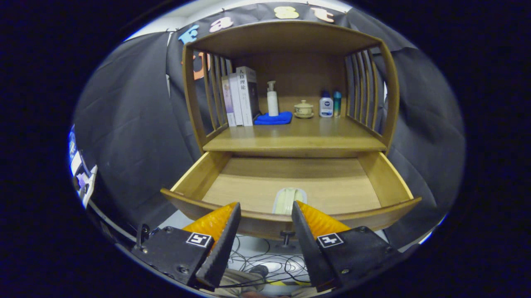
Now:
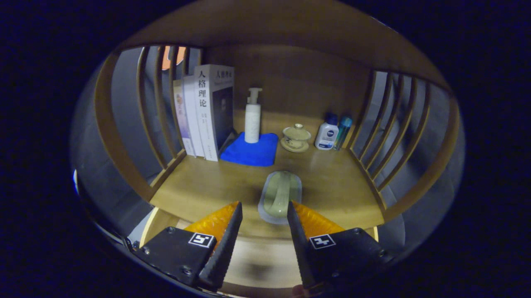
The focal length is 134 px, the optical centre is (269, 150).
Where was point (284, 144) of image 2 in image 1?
[297, 114]
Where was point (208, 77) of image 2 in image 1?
[245, 73]
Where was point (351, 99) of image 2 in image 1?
[336, 80]
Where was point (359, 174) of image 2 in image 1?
[356, 126]
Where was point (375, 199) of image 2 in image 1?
[371, 135]
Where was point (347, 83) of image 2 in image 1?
[329, 70]
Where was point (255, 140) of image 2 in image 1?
[276, 114]
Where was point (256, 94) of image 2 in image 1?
[272, 85]
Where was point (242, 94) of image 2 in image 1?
[263, 86]
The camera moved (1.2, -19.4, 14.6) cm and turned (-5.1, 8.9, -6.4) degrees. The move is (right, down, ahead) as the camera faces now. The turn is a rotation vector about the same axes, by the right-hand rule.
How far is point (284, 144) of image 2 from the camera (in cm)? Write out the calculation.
Match in image 1: (297, 114)
Lens distortion: too large to triangulate
Depth by eye: about 39.3 cm
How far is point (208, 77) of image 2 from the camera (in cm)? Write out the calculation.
Match in image 1: (245, 73)
Lens distortion: too large to triangulate
Depth by eye: about 19.8 cm
